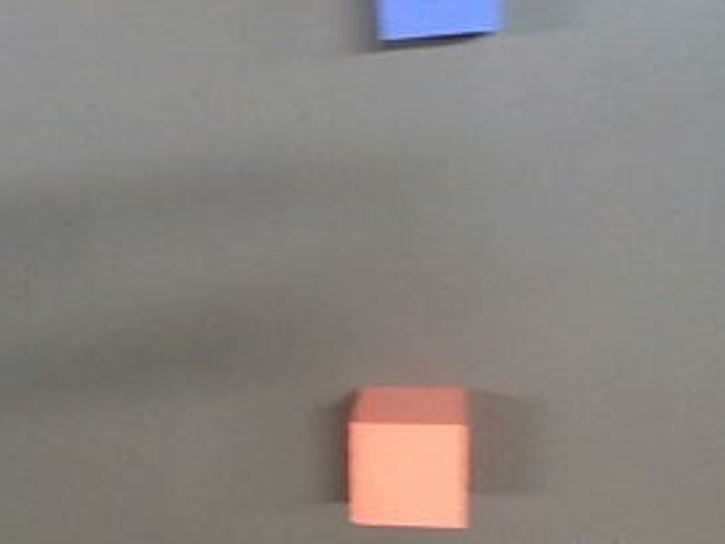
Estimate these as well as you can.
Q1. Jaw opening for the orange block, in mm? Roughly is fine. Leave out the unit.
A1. 65

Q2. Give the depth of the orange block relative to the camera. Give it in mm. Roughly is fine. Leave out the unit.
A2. 561

